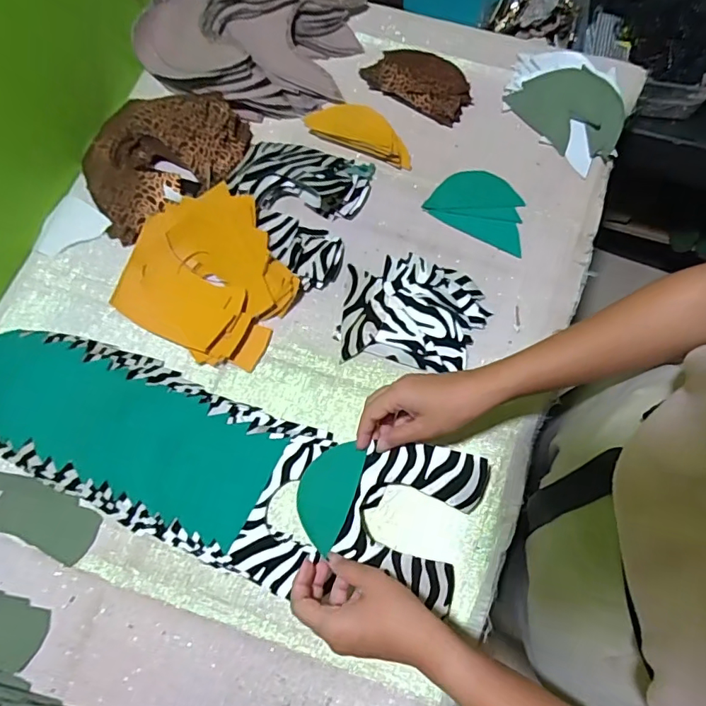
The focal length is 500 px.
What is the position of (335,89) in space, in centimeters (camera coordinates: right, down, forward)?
(-1.6, -33.3, 65.5)

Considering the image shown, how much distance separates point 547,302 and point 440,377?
19.4 cm

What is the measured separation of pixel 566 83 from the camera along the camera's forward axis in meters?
0.598

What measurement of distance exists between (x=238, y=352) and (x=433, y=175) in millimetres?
317

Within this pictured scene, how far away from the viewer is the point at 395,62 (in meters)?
0.651

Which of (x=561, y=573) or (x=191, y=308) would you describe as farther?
(x=191, y=308)

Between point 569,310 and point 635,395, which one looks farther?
point 569,310

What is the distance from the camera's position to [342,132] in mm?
620

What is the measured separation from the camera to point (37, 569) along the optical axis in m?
0.512

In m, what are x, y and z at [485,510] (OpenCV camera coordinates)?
(0.133, 0.157, 0.470)

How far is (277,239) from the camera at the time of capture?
0.567 meters

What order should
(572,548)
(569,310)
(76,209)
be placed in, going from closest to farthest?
(572,548)
(569,310)
(76,209)

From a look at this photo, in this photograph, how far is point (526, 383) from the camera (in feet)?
1.302

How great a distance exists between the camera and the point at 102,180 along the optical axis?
0.622 m

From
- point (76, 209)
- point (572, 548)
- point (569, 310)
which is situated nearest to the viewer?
point (572, 548)

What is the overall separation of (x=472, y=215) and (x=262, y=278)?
0.836 ft

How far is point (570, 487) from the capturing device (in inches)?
13.82

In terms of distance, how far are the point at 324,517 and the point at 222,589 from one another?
128 mm

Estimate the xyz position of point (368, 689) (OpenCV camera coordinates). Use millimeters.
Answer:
(17, 307, 436)

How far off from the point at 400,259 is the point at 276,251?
0.451ft

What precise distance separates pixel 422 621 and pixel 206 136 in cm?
58.0

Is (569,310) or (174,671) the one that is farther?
(569,310)

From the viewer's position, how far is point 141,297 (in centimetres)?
56.5
